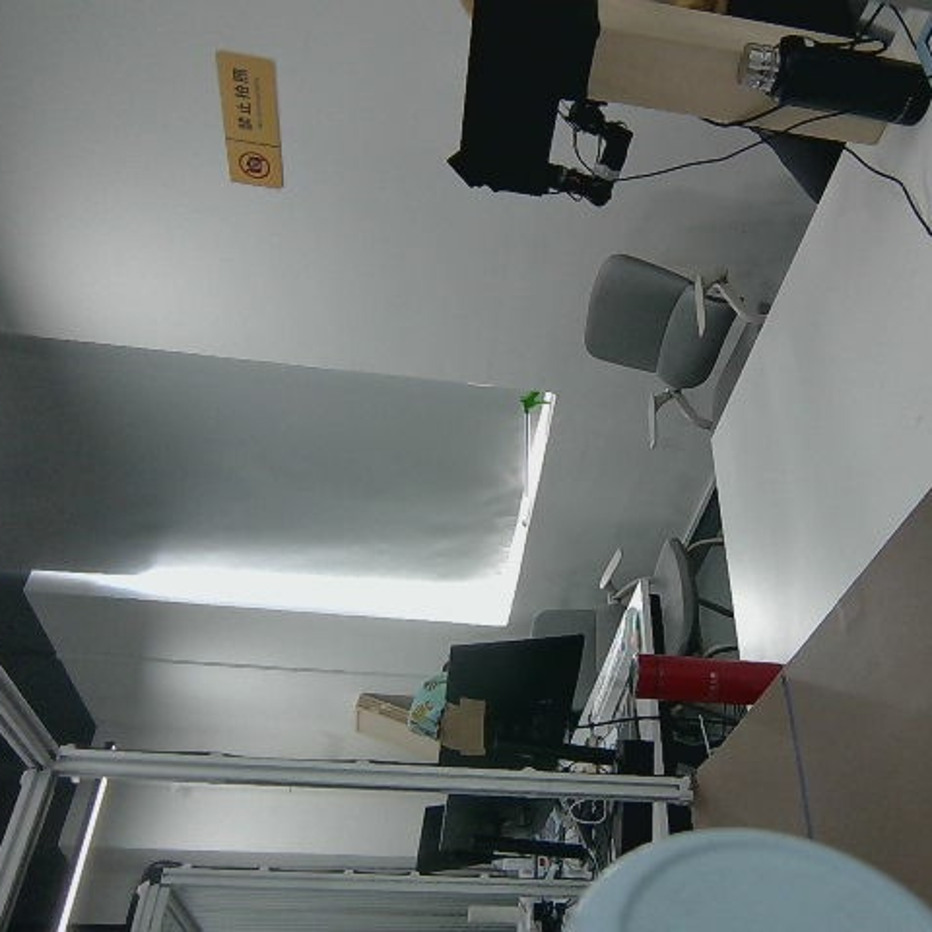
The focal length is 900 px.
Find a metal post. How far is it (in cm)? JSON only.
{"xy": [115, 765], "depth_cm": 123.5}
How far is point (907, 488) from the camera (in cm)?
103.6
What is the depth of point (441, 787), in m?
1.292
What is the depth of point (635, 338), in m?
2.795
